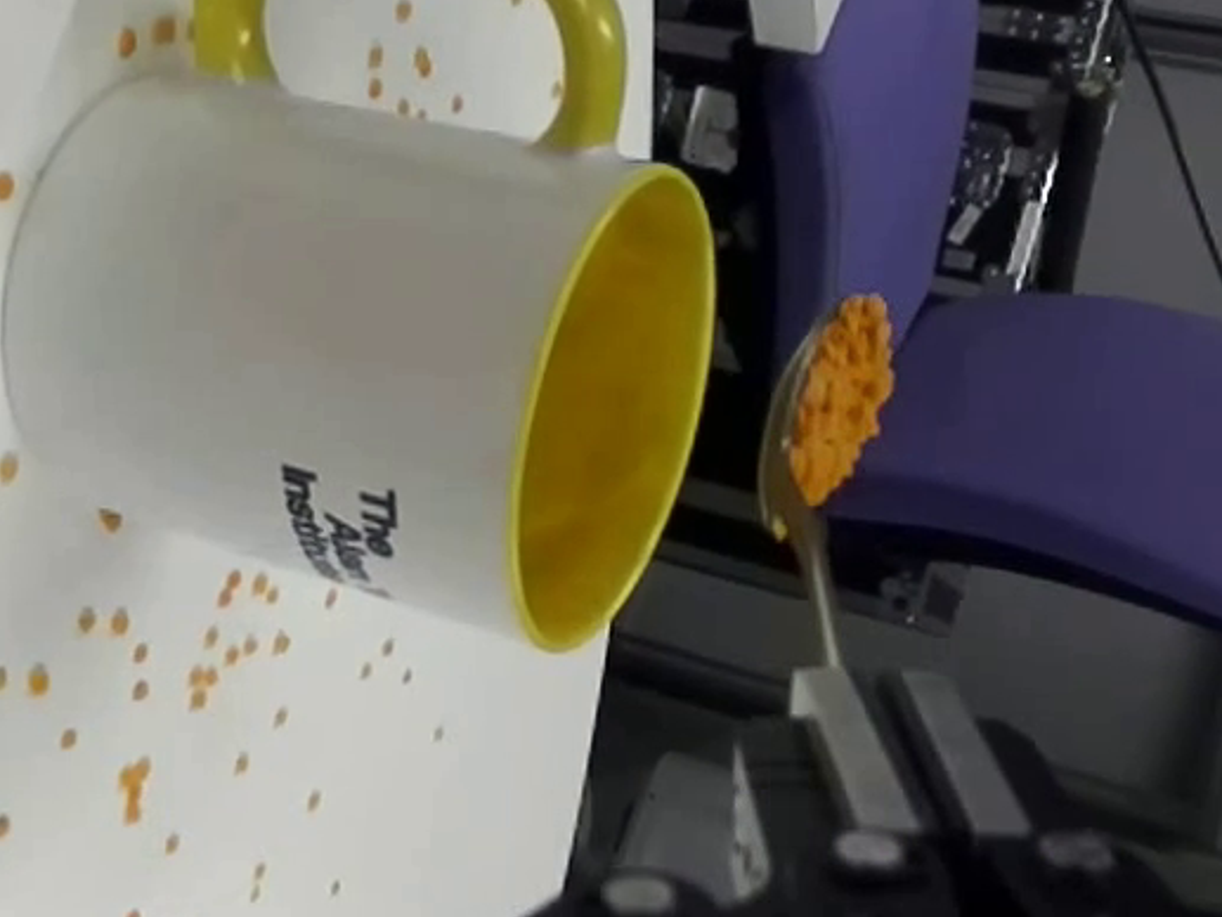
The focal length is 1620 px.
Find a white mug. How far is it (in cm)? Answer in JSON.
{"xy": [277, 310], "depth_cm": 24.4}
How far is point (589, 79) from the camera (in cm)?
24.6
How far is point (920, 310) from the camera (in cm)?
179.7
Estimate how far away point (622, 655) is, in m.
2.798
